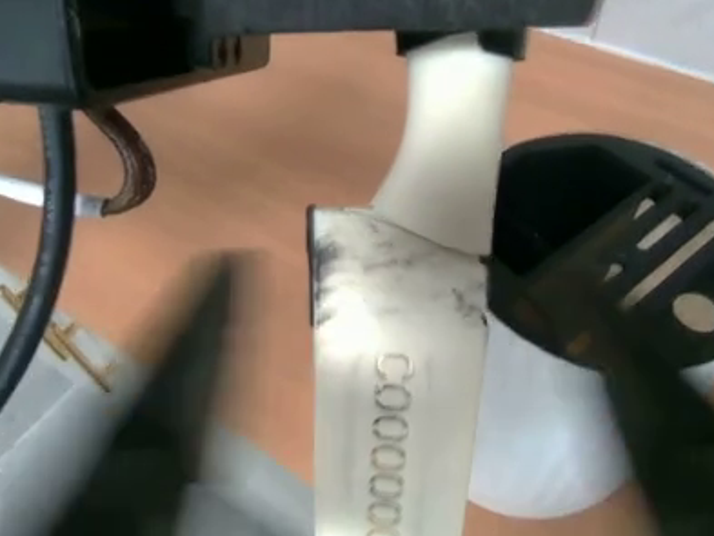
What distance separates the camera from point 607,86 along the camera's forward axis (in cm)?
67.2

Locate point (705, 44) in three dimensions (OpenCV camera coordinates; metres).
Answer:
(0.360, -0.231, 0.610)

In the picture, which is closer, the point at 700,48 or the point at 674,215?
the point at 674,215

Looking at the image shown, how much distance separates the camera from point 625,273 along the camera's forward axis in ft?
0.870

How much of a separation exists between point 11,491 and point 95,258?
3.015ft

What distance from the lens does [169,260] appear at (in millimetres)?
557

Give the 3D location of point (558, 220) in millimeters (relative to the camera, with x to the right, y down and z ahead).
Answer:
(108, -25, 316)

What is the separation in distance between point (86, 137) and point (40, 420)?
0.811 metres

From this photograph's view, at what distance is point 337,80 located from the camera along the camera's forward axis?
2.438ft

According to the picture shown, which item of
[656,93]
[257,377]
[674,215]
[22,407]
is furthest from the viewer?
[22,407]

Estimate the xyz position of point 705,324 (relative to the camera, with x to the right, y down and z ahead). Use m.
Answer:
(0.150, 0.025, 0.252)

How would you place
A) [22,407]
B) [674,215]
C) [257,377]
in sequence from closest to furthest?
[674,215] → [257,377] → [22,407]

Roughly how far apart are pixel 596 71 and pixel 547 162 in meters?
0.448

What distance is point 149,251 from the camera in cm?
56.6

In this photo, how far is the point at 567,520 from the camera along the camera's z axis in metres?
0.377

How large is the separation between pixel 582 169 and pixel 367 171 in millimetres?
335

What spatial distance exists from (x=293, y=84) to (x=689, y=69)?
1.482ft

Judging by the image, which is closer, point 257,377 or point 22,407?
point 257,377

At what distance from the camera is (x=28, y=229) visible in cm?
58.4

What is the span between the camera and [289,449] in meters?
0.426

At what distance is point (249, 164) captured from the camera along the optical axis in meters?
0.644

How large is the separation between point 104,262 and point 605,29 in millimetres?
587

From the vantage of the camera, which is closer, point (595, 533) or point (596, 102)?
point (595, 533)
